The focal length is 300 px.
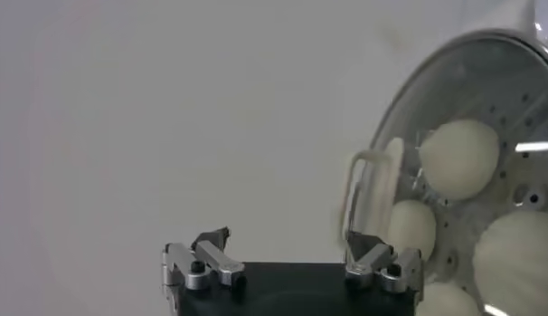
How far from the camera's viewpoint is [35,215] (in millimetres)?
527

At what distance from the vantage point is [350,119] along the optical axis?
581 mm

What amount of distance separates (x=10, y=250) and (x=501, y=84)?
759mm

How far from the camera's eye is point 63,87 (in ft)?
1.755

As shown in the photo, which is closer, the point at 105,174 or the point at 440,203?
the point at 440,203

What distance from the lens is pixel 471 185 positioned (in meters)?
0.276

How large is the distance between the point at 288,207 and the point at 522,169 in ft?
1.278

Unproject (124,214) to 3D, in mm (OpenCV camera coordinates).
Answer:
(-274, 103, 544)

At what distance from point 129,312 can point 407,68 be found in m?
0.715

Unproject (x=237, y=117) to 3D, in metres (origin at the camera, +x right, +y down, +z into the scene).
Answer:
(-0.070, -0.077, 0.571)

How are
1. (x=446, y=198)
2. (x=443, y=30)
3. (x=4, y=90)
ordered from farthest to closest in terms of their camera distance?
1. (x=443, y=30)
2. (x=4, y=90)
3. (x=446, y=198)

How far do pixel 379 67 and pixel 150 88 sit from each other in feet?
1.448

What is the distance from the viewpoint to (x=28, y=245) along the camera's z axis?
0.527 m

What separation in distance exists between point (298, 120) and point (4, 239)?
57.1 centimetres

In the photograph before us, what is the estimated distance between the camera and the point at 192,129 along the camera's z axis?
1.832 ft

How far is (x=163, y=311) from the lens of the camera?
21.64 inches

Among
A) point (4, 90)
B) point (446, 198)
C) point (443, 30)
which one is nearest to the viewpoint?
point (446, 198)

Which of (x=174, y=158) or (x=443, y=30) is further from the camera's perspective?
(x=443, y=30)

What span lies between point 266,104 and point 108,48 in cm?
30.5

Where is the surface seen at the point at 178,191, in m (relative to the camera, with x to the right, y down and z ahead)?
(-0.178, 0.063, 0.557)

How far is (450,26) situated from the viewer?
606mm

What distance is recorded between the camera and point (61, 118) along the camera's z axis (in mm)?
533
